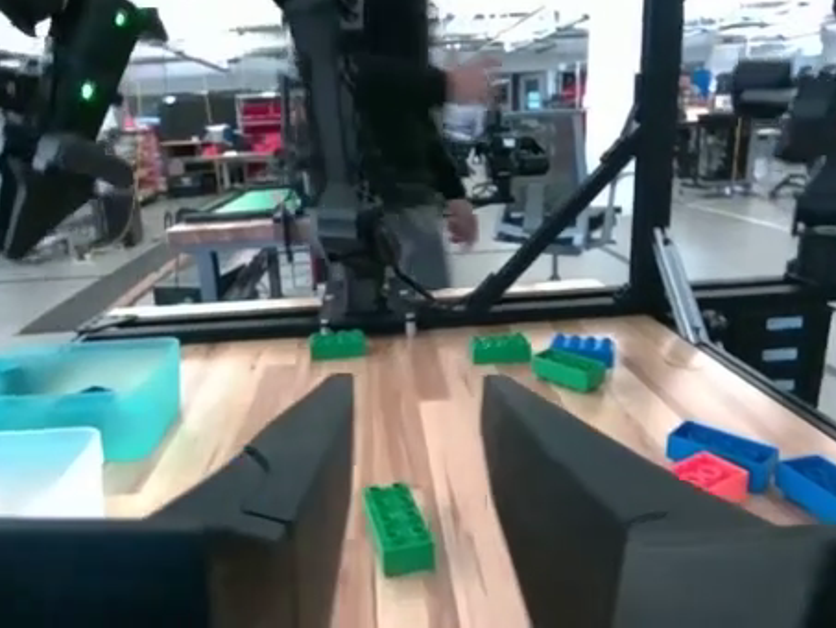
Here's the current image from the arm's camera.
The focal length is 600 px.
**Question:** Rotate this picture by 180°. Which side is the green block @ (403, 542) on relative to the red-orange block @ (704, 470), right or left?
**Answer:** right

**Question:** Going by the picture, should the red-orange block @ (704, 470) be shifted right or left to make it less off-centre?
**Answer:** left

